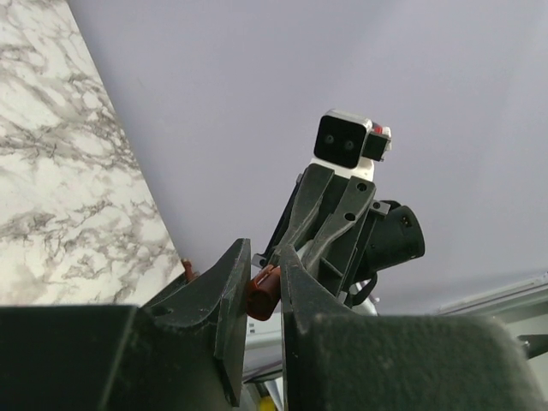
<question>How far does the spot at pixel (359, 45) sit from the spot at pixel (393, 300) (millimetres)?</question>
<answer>594 mm</answer>
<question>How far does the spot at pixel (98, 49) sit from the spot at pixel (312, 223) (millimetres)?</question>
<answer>823 mm</answer>
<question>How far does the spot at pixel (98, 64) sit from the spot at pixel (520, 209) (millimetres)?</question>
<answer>1039 mm</answer>
